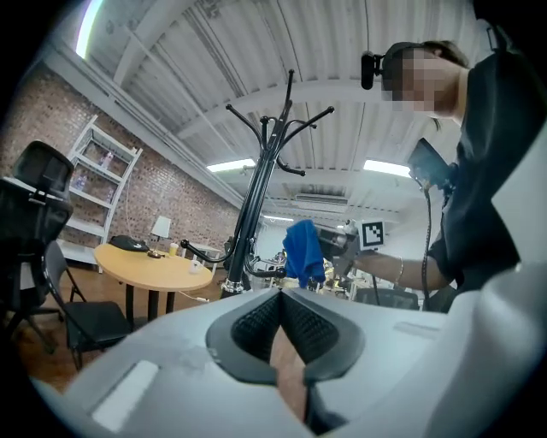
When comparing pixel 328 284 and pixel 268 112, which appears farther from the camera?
pixel 328 284

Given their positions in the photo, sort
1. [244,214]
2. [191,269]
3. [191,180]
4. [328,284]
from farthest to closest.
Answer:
[328,284]
[191,180]
[191,269]
[244,214]

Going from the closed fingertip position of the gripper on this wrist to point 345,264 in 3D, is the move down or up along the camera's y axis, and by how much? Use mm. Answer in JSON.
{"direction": "down", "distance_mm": 46}

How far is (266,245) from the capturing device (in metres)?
5.031

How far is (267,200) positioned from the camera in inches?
172.56

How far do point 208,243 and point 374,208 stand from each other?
5.311 metres

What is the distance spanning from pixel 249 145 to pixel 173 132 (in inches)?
71.46

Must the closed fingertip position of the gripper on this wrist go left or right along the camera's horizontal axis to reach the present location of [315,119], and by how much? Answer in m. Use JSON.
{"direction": "right", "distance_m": 0.104}

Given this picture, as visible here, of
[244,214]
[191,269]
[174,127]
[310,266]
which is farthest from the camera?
[174,127]

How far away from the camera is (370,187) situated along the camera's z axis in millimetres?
2239

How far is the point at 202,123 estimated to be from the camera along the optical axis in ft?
5.289

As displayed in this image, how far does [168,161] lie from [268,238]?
13.254 feet

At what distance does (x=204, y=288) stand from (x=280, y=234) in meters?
3.242

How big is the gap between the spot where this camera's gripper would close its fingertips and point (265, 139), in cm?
33.7

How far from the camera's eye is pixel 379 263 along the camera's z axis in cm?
26.9

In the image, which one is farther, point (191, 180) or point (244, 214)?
point (191, 180)

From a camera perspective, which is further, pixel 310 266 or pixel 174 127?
pixel 174 127

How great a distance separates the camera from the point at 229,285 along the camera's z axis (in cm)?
28.2

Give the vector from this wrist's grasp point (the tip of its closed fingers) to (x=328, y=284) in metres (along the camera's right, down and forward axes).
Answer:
(2.020, 2.456, 4.690)

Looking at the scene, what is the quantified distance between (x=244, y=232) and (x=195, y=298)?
2295mm

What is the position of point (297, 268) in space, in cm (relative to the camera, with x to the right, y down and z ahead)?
(4.3, 10.6, 29.3)

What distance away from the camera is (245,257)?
301 mm

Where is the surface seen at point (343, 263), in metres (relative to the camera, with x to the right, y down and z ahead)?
(0.153, 0.096, 0.283)

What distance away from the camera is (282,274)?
0.779ft

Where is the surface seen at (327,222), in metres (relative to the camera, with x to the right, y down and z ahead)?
(1.863, -0.002, 4.747)

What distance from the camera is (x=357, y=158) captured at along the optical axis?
2.028 m

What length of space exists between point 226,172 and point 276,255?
10.940 feet
